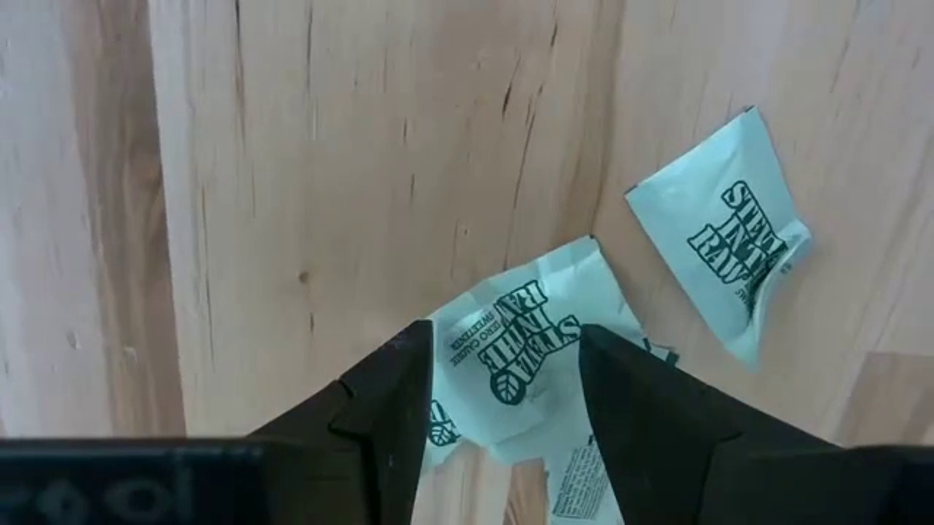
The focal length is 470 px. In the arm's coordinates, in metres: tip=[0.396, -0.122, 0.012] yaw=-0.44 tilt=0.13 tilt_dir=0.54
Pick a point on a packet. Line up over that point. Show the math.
Packet: at (514, 368)
Spot straight below the gripper: (508, 332)
Error right in the image: about 0.002 m
Error up in the image: about -0.010 m
Image right, in the arm's axes = (cos(yaw), sin(yaw)) = (cos(-0.44), sin(-0.44)) = (0.905, -0.426)
Image up, in the arm's axes = (-sin(yaw), cos(yaw)) = (0.426, 0.905)
Move = error right * image right + error up * image up = 0.002 * (0.905, -0.426) + (-0.010) * (0.426, 0.905) = (-0.002, -0.010) m
Goal = tip + move = (0.396, -0.122) + (-0.002, -0.010) = (0.394, -0.132) m
Length of the move = sqrt((-0.002)^2 + (-0.010)^2) = 0.010 m
Lined up before the move (within 0.02 m)? 0.010 < 0.02, so yes
